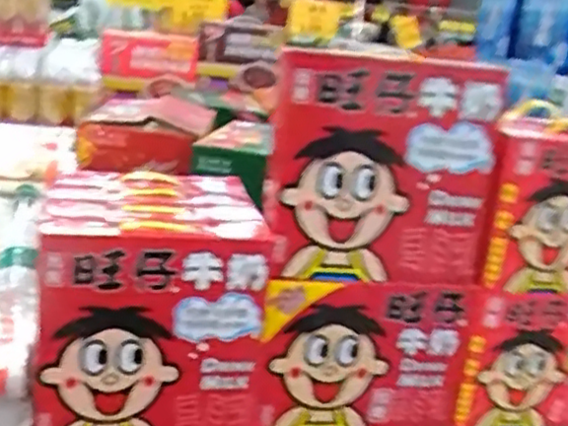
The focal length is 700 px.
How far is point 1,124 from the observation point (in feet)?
4.329

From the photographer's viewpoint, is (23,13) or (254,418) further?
(23,13)

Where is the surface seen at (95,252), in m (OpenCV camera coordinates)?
(-0.198, 0.042, 0.726)

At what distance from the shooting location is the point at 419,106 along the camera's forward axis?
774mm

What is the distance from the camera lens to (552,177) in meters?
0.854

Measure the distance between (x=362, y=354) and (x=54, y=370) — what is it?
14.23 inches

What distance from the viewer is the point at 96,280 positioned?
75.1 centimetres

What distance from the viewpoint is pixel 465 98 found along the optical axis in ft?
2.513

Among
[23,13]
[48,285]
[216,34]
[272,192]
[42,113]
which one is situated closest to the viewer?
[48,285]

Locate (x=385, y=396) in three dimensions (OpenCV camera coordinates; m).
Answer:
(0.127, 0.232, 0.882)

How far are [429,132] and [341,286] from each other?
8.14 inches

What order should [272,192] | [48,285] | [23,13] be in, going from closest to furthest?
[48,285], [272,192], [23,13]

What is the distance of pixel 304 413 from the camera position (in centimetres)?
86.3

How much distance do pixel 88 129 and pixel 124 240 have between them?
537 millimetres

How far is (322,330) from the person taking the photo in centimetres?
83.8

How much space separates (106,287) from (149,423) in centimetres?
17.8

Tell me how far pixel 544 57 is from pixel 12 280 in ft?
4.391

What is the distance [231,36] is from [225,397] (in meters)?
1.216

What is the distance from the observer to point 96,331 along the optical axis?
2.523ft

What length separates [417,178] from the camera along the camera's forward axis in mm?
808

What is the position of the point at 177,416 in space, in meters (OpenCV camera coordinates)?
(-0.126, 0.240, 0.817)

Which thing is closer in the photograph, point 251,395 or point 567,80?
point 251,395

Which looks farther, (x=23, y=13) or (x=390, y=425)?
(x=23, y=13)
